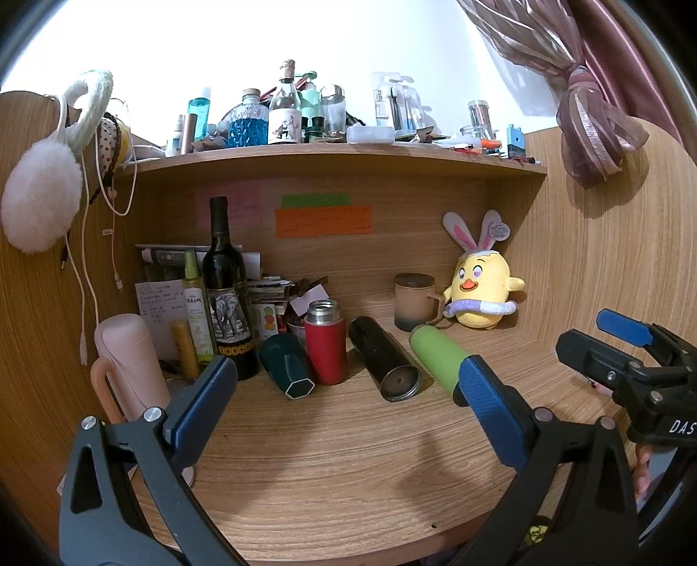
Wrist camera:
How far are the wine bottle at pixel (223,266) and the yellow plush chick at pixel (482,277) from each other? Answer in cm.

roughly 49.6 centimeters

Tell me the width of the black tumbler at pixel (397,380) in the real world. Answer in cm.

roughly 5.7 centimeters

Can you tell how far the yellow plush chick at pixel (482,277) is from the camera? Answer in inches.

roughly 20.5 inches

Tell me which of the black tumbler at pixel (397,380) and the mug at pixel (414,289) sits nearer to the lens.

the black tumbler

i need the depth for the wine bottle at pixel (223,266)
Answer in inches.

roughly 14.3 inches

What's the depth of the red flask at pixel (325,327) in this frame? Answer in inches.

roughly 14.6 inches

